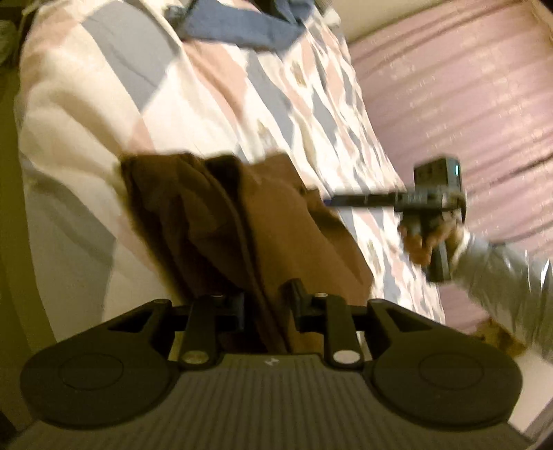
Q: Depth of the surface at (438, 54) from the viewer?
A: Close to 1313 millimetres.
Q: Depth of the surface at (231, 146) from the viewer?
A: Close to 264 millimetres.
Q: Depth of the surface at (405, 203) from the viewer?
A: Close to 259 millimetres.
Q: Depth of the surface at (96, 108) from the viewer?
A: Close to 140 millimetres.
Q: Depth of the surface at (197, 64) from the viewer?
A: Close to 264 millimetres.
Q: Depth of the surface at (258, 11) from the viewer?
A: Close to 340 millimetres.
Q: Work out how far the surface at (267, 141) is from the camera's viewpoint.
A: I'd estimate 326 millimetres.
